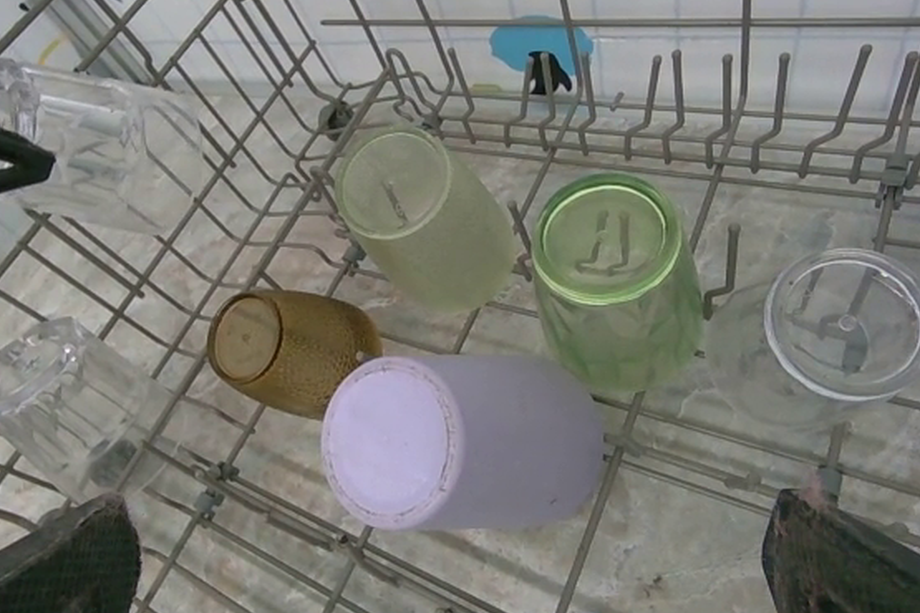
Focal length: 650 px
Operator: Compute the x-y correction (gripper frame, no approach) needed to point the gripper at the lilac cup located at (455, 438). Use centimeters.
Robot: To center the lilac cup located at (455, 438) on the tool axis, the gripper moves 0.3 cm to the right and 7.1 cm down.
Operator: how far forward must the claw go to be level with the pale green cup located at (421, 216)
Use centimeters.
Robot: It's 22.5 cm.
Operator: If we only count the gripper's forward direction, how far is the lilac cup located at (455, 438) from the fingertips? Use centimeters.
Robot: I'd say 11.0 cm.
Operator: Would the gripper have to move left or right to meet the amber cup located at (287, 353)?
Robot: The amber cup located at (287, 353)? left.
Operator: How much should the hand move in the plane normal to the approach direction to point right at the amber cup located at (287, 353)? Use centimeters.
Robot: To center the amber cup located at (287, 353) on the tool axis, the gripper moves 8.1 cm to the left and 10.1 cm down.
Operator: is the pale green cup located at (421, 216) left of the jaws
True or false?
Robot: True.
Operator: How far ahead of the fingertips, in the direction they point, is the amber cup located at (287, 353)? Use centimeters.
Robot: Something like 21.4 cm.
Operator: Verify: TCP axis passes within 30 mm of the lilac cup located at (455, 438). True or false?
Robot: False.
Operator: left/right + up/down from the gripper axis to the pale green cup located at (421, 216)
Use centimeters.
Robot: Move the gripper 1.2 cm to the left and 3.1 cm down.
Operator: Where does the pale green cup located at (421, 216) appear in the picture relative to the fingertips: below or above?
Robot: In the picture, the pale green cup located at (421, 216) is above the fingertips.
